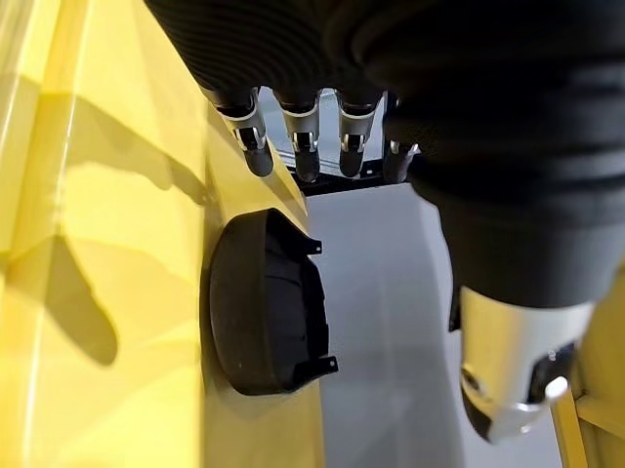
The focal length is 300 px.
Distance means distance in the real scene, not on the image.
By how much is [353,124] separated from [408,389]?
0.574 m

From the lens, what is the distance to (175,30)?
0.074 meters

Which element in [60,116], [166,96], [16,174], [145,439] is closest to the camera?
[16,174]

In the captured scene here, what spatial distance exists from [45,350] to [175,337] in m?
0.083

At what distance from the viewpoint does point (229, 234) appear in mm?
254

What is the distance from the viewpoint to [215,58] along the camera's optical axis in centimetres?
8.2

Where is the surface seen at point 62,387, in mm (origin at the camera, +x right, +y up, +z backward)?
(-107, -57, -127)

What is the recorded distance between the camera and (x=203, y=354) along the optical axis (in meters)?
0.232

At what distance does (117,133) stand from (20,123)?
53mm

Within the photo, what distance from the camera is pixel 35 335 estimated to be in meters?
0.120

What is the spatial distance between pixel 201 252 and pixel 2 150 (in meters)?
0.137

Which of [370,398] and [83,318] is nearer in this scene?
[83,318]

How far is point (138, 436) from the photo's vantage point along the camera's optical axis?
164 mm

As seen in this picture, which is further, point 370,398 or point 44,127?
point 370,398

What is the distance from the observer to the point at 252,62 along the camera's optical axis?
0.267ft

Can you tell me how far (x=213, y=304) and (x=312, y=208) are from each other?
0.505 m

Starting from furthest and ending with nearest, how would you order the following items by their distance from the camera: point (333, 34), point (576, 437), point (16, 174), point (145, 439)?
1. point (576, 437)
2. point (145, 439)
3. point (16, 174)
4. point (333, 34)

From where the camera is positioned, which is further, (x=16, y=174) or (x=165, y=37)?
(x=165, y=37)

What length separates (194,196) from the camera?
0.814 ft

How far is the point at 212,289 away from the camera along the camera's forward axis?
23.6 cm

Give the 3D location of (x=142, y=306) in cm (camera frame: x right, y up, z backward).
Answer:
(-10.3, -3.2, -17.8)

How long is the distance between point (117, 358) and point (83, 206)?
0.078 meters

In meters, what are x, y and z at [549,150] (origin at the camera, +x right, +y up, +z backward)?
(0.035, 0.015, -0.047)
